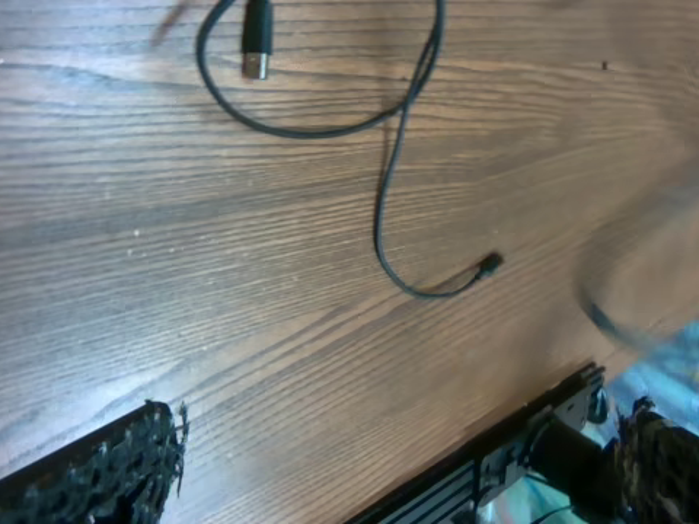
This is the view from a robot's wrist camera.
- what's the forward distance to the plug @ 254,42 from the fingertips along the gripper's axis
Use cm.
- 20.0 centimetres more.
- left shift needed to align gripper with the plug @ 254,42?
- yes
